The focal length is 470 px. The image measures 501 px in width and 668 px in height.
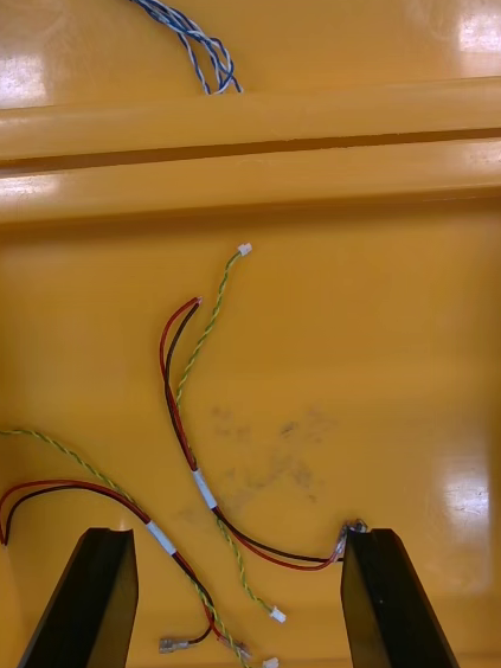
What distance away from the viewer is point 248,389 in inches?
9.27

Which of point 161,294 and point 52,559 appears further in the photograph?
point 52,559

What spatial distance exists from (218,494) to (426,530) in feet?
0.382

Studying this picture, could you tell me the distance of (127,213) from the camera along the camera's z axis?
151 millimetres

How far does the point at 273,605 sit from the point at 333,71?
280 mm

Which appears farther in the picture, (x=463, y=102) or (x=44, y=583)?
(x=44, y=583)

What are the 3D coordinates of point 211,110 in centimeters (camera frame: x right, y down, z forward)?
(-1.2, -6.9, 14.1)

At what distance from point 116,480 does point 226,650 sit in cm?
12.8

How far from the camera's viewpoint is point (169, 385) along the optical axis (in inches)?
9.21

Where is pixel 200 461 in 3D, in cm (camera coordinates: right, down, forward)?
(-2.6, 6.6, 24.6)

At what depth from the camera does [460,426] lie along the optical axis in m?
0.244

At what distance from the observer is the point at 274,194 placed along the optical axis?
5.80 inches

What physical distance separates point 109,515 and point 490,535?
0.689 feet

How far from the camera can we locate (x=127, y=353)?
0.229 metres

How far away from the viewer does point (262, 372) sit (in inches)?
9.18

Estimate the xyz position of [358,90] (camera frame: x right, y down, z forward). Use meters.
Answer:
(0.033, -0.075, 0.141)

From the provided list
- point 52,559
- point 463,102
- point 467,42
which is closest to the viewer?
point 463,102

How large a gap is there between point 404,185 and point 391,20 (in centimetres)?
9.4

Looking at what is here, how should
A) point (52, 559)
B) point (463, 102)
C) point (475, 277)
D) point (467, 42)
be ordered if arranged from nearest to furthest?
1. point (463, 102)
2. point (467, 42)
3. point (475, 277)
4. point (52, 559)

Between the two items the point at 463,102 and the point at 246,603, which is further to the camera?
the point at 246,603

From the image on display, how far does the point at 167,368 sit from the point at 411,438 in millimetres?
130

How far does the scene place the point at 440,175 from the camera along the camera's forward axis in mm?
147

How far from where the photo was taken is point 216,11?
187 millimetres
